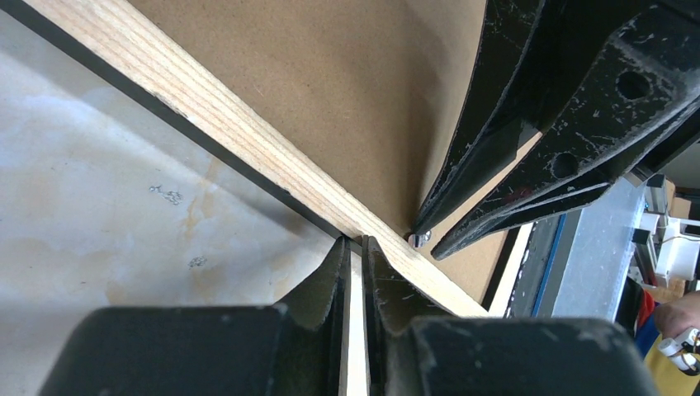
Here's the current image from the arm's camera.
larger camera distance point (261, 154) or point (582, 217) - Point (582, 217).
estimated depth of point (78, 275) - 3.9in.
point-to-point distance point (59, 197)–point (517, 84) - 5.6in.
